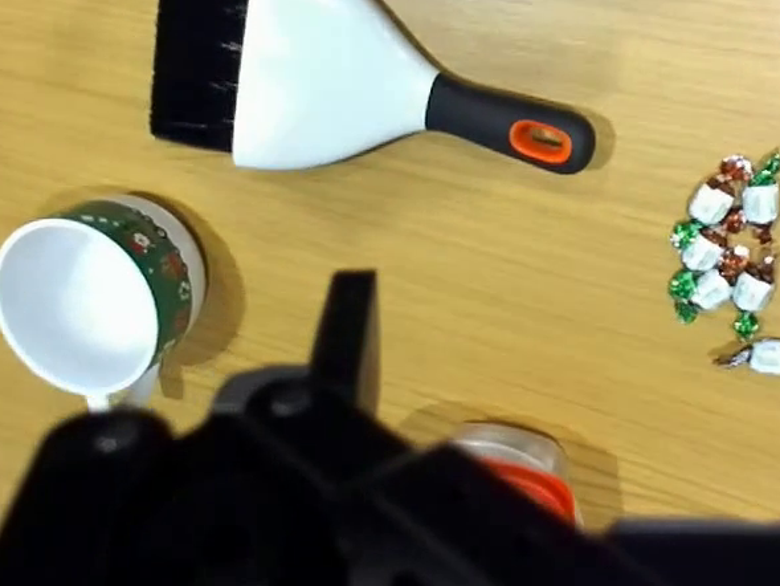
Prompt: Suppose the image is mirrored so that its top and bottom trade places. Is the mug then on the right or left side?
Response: left

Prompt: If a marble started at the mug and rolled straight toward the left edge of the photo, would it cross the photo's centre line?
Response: no

